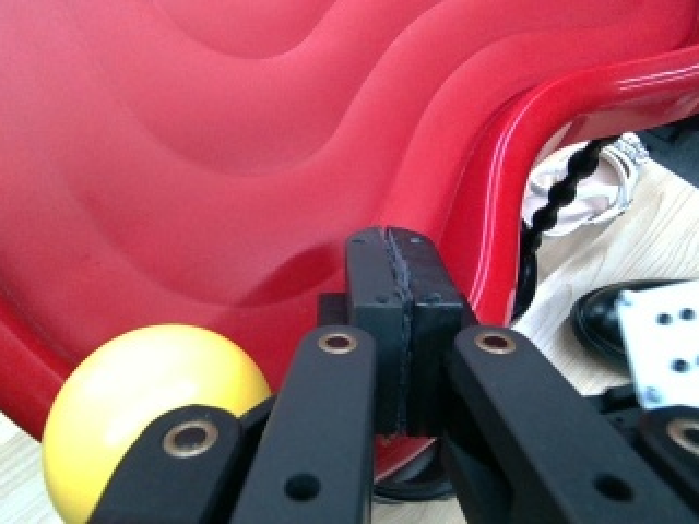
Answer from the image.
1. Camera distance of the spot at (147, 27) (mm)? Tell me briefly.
Somewhere near 128 millimeters.
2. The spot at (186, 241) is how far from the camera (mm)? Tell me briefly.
Looks like 135 millimeters.
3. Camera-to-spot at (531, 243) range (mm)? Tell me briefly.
About 350 millimeters.
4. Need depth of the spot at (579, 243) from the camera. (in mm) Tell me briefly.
504 millimeters, roughly.
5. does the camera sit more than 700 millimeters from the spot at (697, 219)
no
